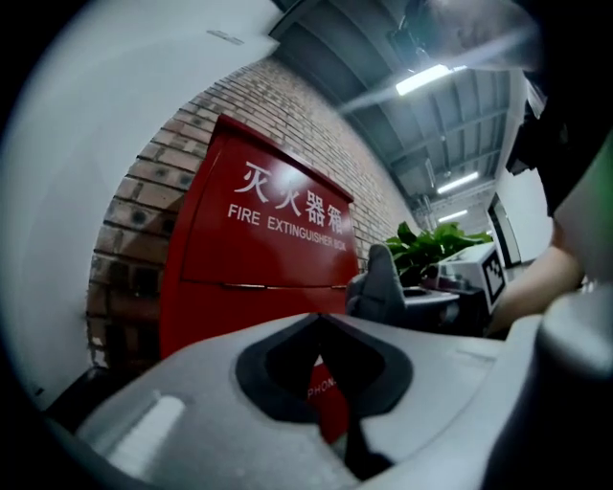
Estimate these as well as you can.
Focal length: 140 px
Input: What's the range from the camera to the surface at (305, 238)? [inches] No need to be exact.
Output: 9 in.
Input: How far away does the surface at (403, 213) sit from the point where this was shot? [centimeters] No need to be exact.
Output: 237 cm.
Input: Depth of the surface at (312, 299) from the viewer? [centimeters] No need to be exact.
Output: 21 cm.
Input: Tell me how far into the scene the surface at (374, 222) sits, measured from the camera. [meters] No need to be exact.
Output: 1.07 m.
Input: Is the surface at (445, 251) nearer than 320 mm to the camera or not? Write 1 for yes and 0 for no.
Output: 0
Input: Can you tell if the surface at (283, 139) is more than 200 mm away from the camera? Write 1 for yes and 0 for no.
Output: 1
